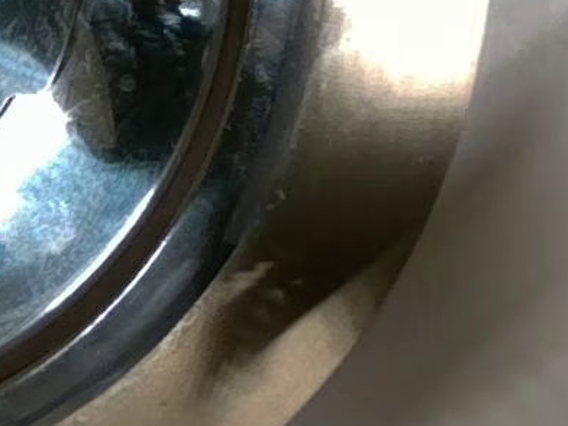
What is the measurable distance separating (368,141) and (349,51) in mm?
19

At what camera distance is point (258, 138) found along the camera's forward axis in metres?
0.190

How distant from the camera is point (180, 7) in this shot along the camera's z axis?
0.602 ft

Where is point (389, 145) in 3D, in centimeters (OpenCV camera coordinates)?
(2.2, -1.4, 19.5)

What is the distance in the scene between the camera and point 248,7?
0.183 metres

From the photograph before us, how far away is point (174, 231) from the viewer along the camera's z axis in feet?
0.639

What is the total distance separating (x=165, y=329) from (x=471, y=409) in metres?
0.077

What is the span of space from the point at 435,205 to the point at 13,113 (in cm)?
9.0

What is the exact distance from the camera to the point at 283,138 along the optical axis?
0.190 metres

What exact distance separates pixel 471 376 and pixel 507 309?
0.060 ft

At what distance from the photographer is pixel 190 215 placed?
7.63 inches

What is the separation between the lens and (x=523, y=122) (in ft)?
0.679

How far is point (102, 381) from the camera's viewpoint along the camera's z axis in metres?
0.205

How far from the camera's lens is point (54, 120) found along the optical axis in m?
0.189

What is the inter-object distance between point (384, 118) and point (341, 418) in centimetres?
7.6

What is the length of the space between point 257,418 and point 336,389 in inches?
0.88

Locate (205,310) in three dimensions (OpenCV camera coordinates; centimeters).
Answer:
(-1.7, 2.0, 20.0)

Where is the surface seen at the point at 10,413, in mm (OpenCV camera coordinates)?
(-60, 44, 208)
